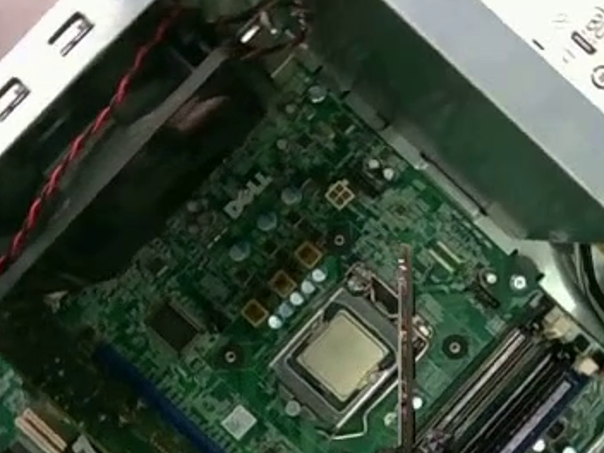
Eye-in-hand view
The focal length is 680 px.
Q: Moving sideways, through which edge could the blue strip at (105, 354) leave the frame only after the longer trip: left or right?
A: right
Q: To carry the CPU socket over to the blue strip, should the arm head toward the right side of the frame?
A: no
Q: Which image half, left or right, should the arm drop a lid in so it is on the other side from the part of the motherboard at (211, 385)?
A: right
